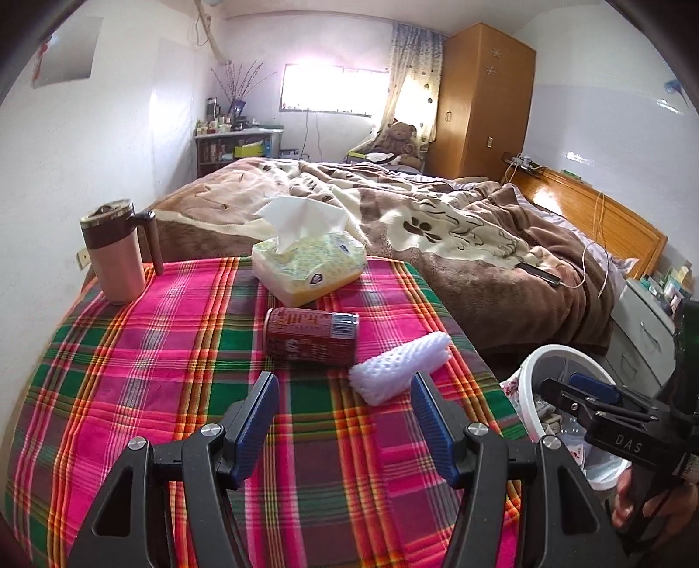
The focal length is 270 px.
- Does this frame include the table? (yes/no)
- yes
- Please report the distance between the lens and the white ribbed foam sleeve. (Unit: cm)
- 23.4 cm
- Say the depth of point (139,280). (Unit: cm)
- 29.8 cm
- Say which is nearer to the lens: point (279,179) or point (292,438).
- point (292,438)
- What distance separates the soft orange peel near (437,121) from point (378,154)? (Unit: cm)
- soft orange peel not visible
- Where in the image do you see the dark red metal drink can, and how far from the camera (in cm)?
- (311,335), 23.2 cm
